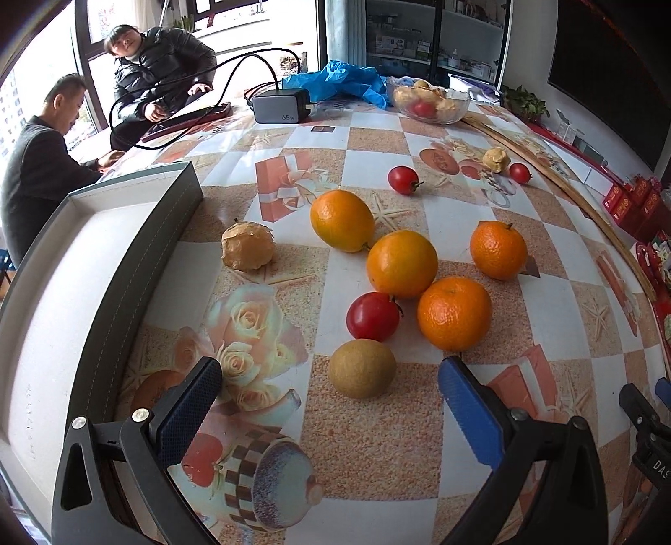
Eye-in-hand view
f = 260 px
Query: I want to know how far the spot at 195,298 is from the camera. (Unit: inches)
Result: 5.3 in
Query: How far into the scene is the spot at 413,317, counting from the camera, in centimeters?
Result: 12.7 cm
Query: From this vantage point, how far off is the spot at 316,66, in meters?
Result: 1.021 m
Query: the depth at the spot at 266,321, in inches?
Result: 5.0 in
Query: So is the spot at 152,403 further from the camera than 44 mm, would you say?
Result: Yes
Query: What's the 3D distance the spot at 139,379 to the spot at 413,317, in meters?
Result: 0.153 m
